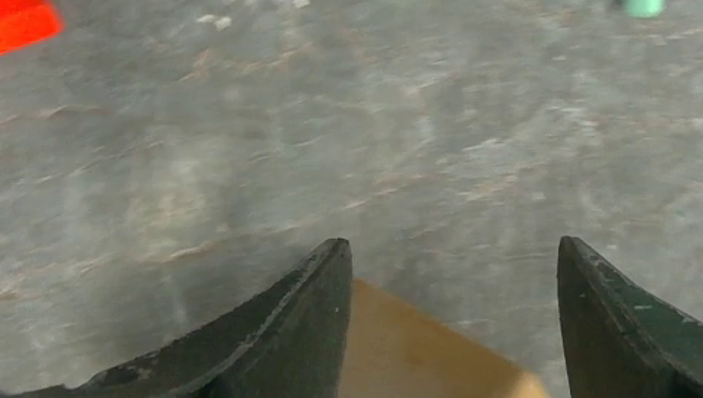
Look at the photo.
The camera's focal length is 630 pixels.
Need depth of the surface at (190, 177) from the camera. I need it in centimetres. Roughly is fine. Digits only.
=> 24
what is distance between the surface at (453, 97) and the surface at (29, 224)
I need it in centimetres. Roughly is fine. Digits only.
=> 17
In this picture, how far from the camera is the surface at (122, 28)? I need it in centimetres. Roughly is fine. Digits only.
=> 22
